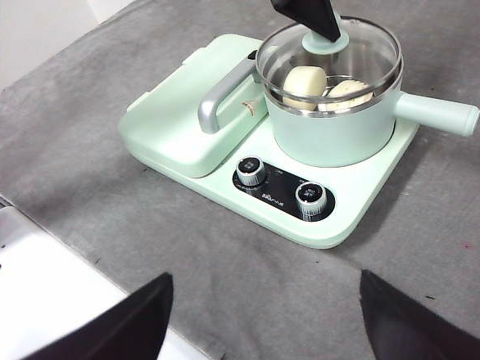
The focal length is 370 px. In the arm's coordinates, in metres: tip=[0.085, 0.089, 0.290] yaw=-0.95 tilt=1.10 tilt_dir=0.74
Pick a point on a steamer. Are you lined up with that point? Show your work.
Steamer: at (332, 132)
Spot straight below the gripper: below the picture
Offset right in the picture: about 0.039 m
Offset up in the picture: about 0.254 m
Picture right, in the arm's axes = (cos(yaw), sin(yaw)) = (cos(-0.95), sin(-0.95)) = (0.582, -0.813)
Picture up, in the arm's axes = (-sin(yaw), cos(yaw)) = (0.813, 0.582)
Move = offset right * picture right + offset up * picture up = 0.039 * (0.582, -0.813) + 0.254 * (0.813, 0.582) = (0.229, 0.116) m
Target = tip + move = (0.085, 0.089) + (0.229, 0.116) = (0.314, 0.205) m
Length of the move = sqrt(0.229^2 + 0.116^2) = 0.257 m
Lined up (within 0.02 m)? 0.257 >= 0.02, so no
